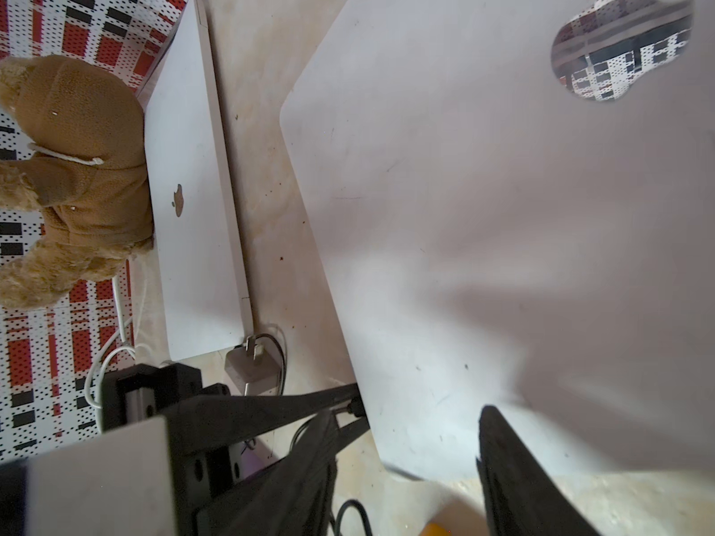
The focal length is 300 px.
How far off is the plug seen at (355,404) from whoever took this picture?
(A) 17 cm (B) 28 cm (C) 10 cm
(A)
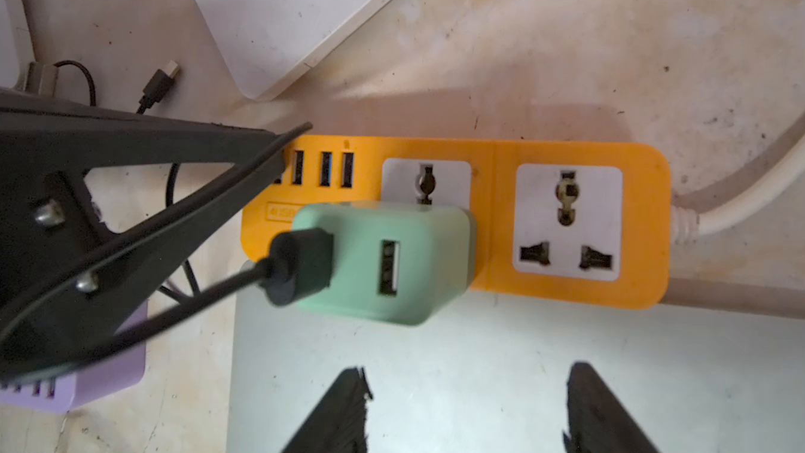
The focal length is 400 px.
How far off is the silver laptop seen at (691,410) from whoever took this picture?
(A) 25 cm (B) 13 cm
(B)
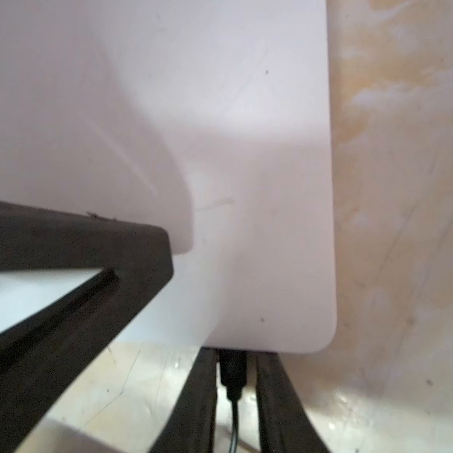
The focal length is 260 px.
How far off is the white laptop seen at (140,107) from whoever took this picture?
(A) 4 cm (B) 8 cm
(B)
